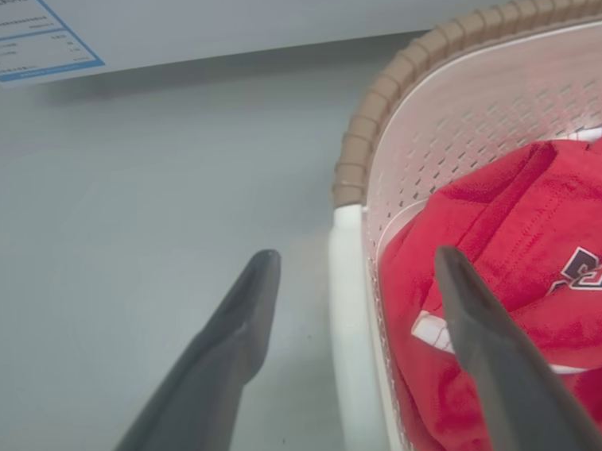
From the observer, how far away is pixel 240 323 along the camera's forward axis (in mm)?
82

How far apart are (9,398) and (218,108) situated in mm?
232

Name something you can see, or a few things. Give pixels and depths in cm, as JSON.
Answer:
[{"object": "garment", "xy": [572, 260], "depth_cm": 17.5}]

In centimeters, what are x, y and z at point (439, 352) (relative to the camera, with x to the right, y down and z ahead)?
(7.1, 6.6, 19.0)

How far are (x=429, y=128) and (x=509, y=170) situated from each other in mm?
79

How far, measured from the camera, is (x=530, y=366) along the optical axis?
6.0 cm

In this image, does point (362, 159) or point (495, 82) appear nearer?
point (362, 159)

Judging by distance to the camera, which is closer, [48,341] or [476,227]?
[476,227]

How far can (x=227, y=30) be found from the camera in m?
0.249

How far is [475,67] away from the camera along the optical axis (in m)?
0.128

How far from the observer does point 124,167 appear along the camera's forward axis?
289 mm

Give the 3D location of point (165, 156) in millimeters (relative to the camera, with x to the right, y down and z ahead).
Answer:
(-92, -48, 288)

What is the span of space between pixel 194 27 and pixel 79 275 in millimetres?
176

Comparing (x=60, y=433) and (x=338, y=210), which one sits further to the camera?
(x=60, y=433)

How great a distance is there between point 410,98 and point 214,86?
0.205 meters

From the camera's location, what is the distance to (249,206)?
275 mm

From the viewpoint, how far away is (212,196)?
27.9cm

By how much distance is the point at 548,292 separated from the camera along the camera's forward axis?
0.178 metres
